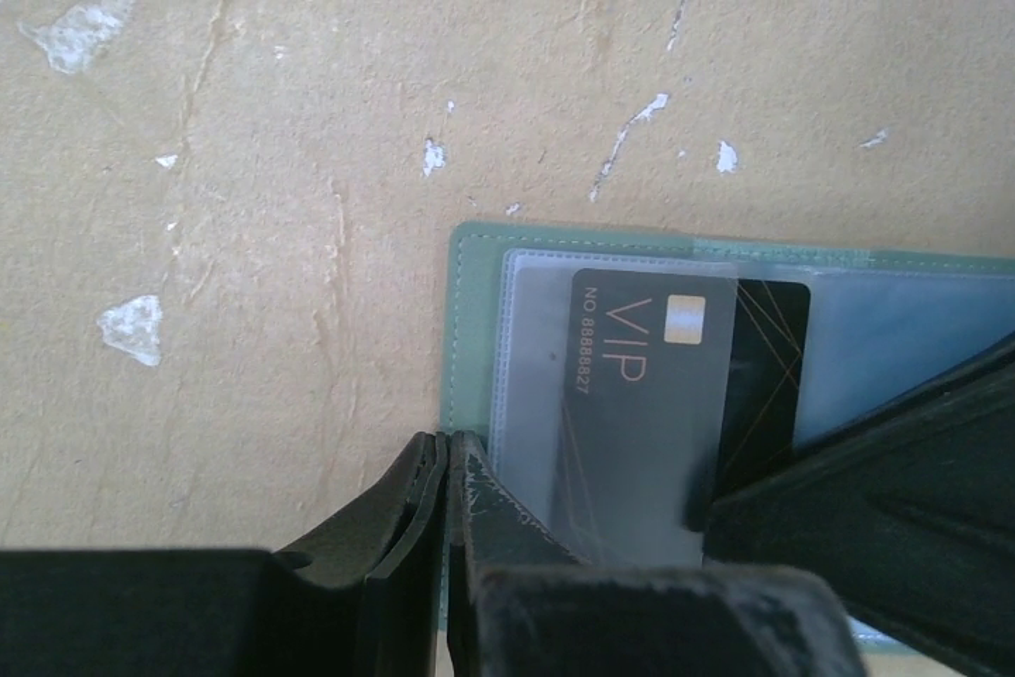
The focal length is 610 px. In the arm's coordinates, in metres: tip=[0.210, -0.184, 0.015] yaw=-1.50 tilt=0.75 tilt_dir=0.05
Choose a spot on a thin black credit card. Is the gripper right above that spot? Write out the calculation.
Thin black credit card: pixel (680, 366)
Where the gripper would land: (448, 441)
Offset right in the image ≈ 0.058 m
Offset up in the image ≈ 0.019 m
Image right, in the arm's axes = (cos(yaw), sin(yaw)) = (cos(-1.50), sin(-1.50)) = (0.071, -0.997)
Image up, in the arm's axes = (-sin(yaw), cos(yaw)) = (0.997, 0.071)
Move = offset right * image right + offset up * image up = 0.058 * (0.071, -0.997) + 0.019 * (0.997, 0.071) = (0.023, -0.056) m
New position = tip + move = (0.210, -0.184) + (0.023, -0.056) = (0.233, -0.240) m
Distance to move = sqrt(0.023^2 + (-0.056)^2) = 0.061 m
Lined up (within 0.02 m)? 0.061 >= 0.02, so no
